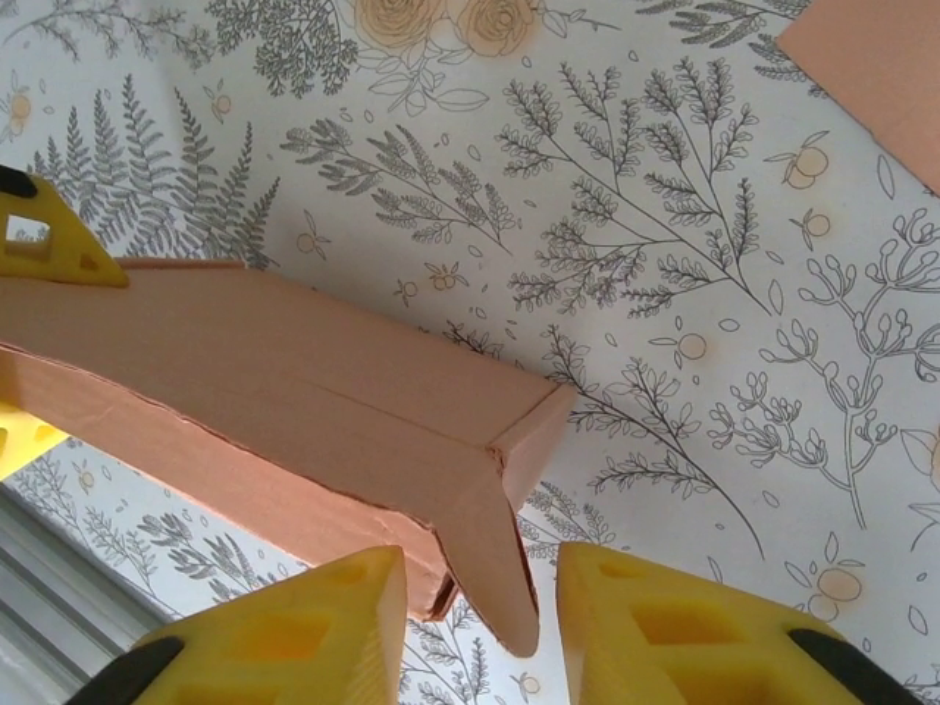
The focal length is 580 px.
Determine whether the gripper is lined up with the paper box @ x=338, y=429 to a tolerance of 1 cm. Answer: No
Give the depth of the paper box @ x=338, y=429 relative to the camera. Answer: Roughly 12.7 cm
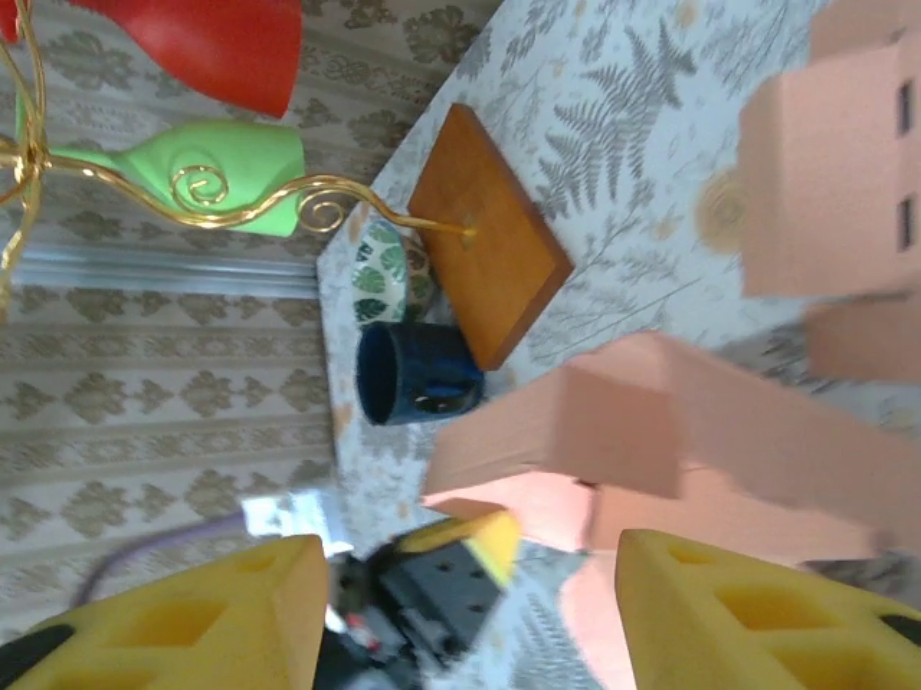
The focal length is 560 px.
Give the depth of the wooden board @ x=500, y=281 relative to the camera. Answer: Roughly 44.1 cm
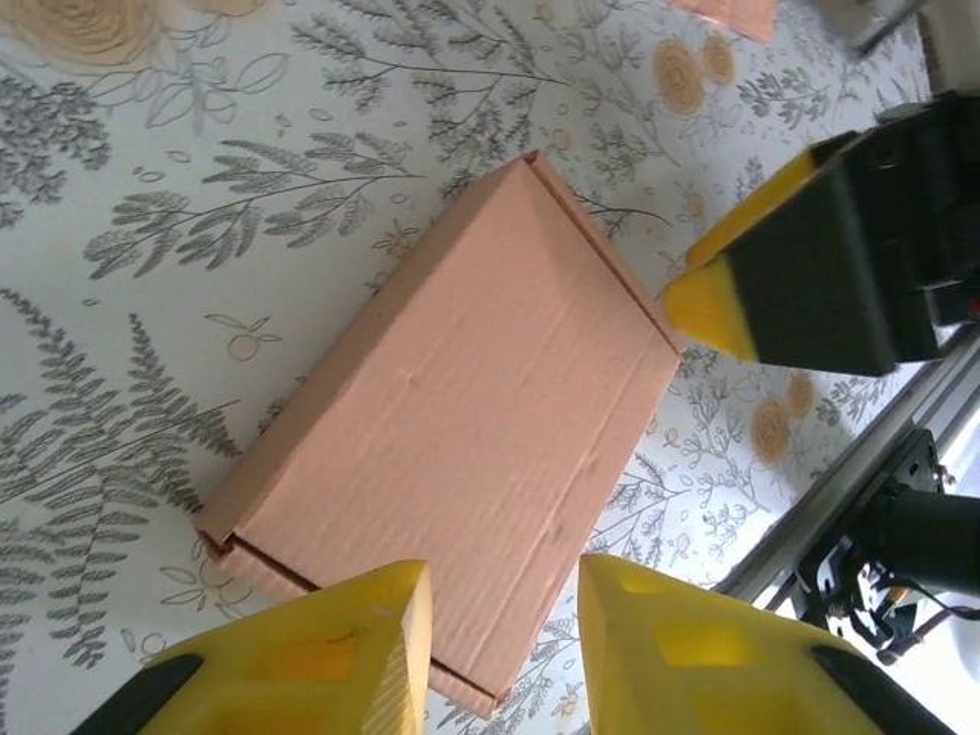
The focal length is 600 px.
Give the depth of the salmon-pink cardboard box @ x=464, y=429 relative to the camera. Answer: Roughly 17.7 cm
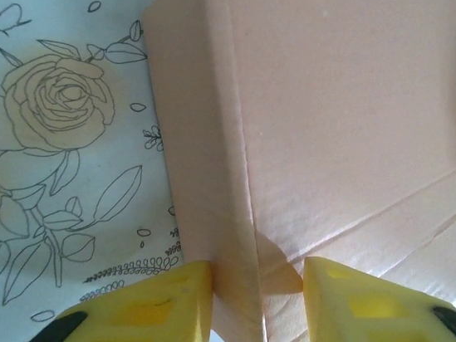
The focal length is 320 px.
Give the depth of the paper box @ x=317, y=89 relative to the camera. Answer: Roughly 9.0 cm
